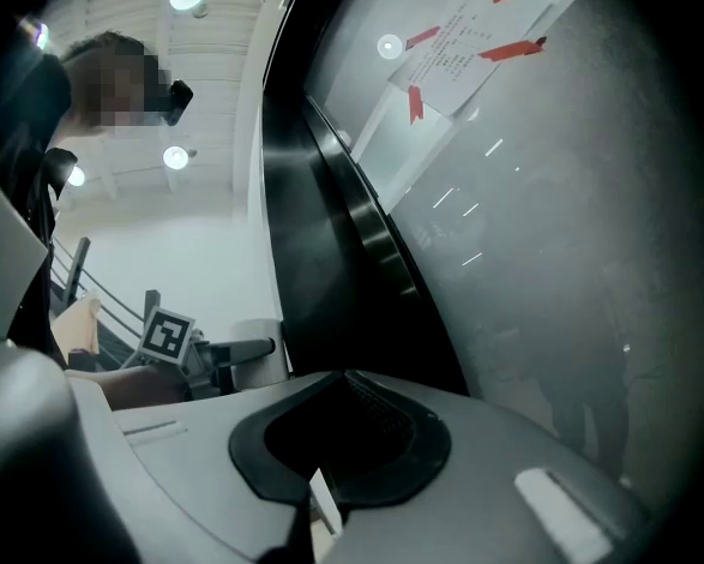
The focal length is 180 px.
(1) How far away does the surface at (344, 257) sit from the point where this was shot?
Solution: Approx. 15.5in
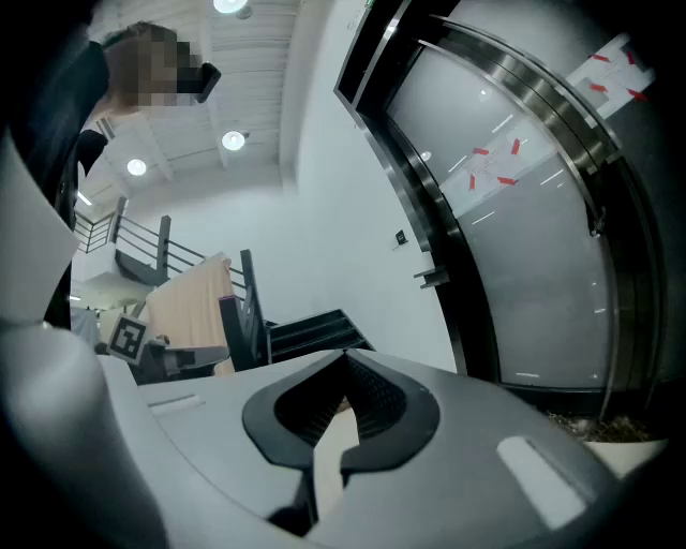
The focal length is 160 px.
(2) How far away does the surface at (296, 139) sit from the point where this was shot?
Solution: Approx. 143.0in
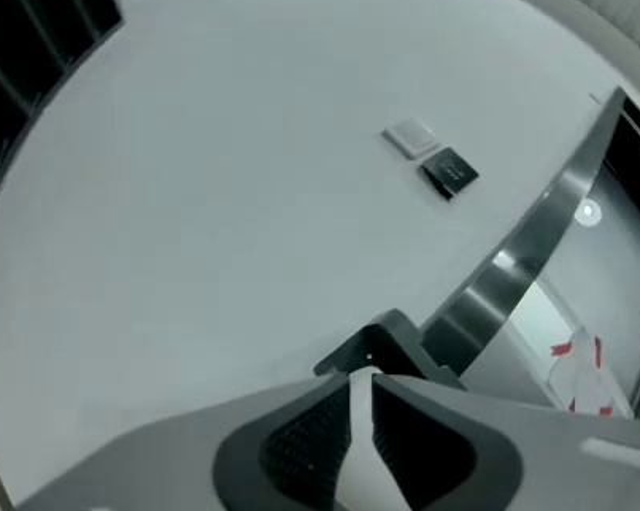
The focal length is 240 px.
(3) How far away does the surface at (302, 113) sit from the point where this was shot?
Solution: Approx. 17.6in
